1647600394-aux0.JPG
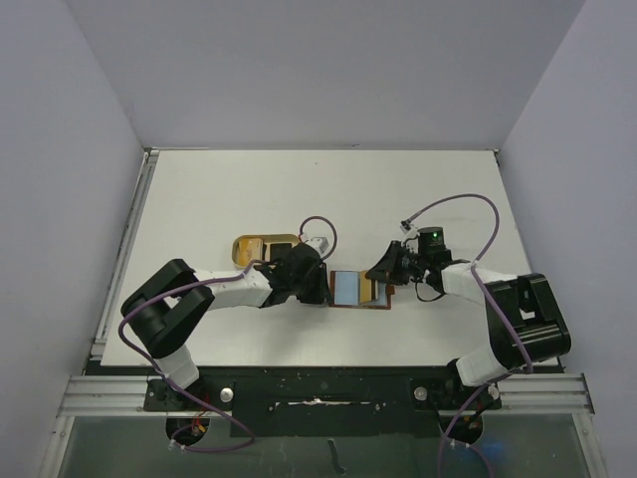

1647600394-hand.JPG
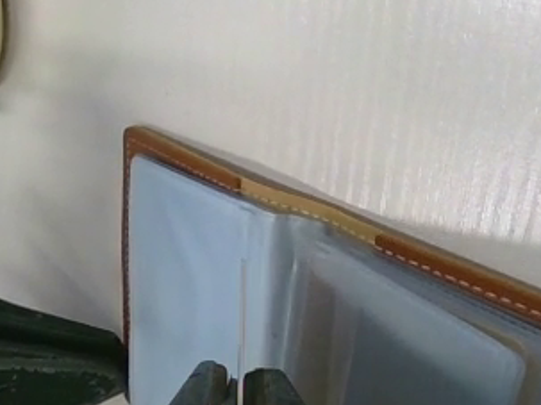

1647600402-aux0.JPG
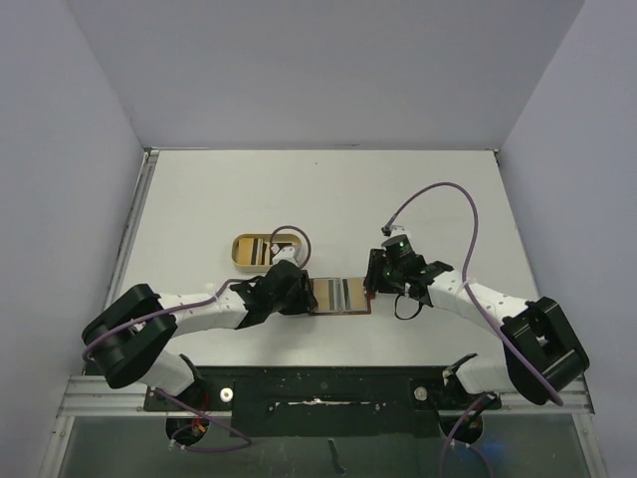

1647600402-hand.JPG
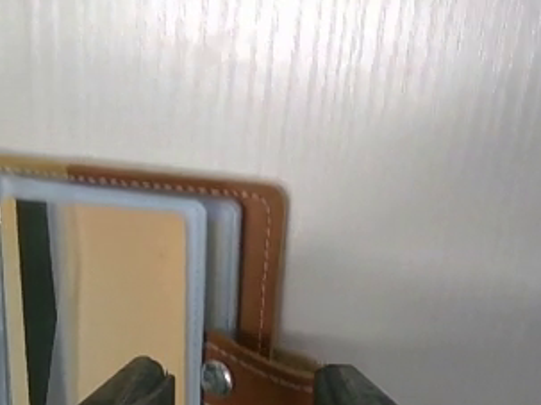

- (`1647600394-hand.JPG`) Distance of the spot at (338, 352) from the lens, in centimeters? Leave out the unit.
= 16.2
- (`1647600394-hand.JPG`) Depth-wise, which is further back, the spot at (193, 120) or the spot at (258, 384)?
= spot at (193, 120)
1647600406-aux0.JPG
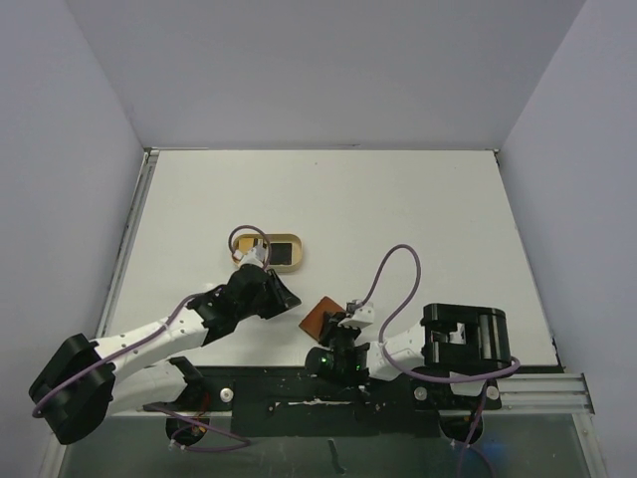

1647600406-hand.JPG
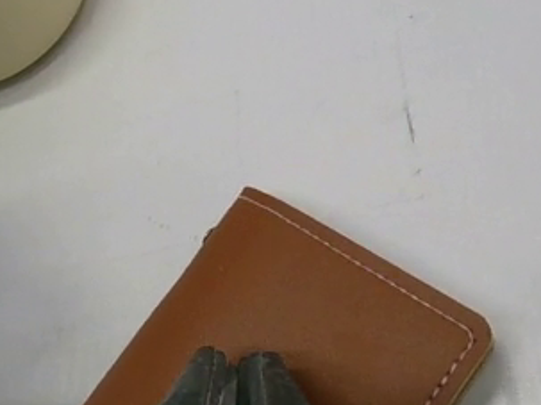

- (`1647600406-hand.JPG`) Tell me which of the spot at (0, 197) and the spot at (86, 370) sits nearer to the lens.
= spot at (86, 370)
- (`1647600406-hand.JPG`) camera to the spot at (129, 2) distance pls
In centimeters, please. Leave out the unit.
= 24.1
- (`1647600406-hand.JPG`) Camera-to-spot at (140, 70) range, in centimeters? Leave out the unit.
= 22.4
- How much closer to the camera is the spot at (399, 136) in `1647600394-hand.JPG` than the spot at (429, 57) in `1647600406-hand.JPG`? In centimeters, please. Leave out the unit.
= 4.2
